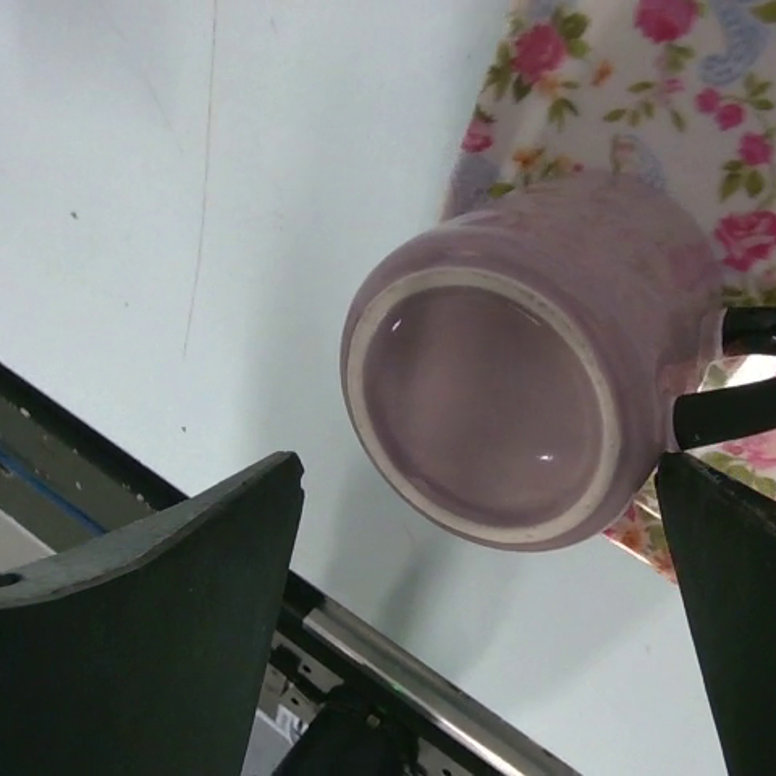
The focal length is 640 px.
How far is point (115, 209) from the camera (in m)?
0.305
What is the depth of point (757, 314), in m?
0.177
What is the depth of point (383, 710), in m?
0.362
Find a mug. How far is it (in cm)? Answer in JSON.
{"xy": [529, 346], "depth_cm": 13.5}
